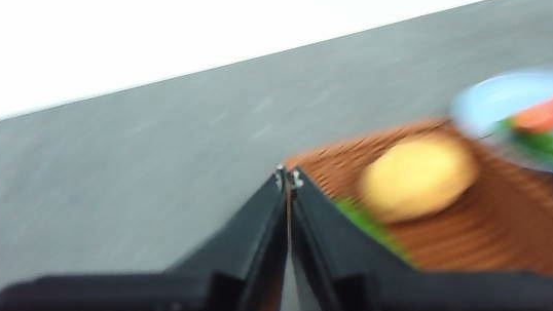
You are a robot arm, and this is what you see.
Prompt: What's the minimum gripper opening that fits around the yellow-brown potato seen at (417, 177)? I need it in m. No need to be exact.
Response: 0.06m

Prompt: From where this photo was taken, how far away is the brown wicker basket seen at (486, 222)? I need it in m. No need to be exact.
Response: 0.39m

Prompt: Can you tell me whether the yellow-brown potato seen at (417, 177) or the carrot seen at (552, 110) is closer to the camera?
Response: the yellow-brown potato

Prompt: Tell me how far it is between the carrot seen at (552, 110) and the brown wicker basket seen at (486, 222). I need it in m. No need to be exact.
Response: 0.19m

